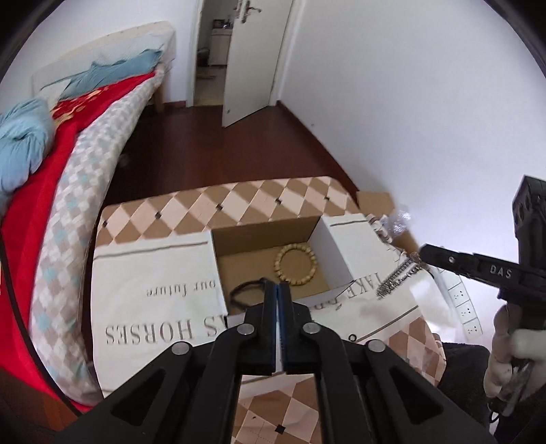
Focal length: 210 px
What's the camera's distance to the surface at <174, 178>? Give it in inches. 41.4
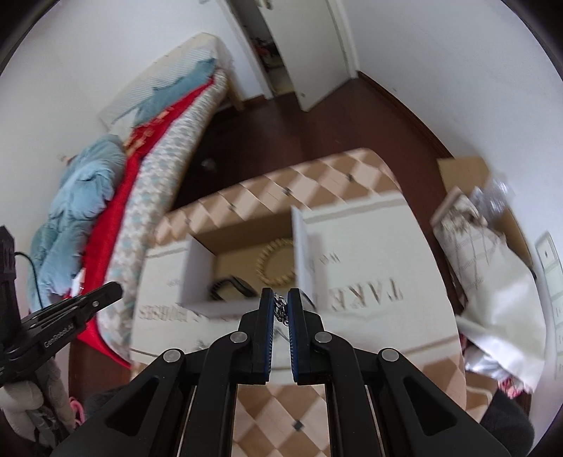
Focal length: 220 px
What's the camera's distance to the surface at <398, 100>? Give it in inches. 42.2
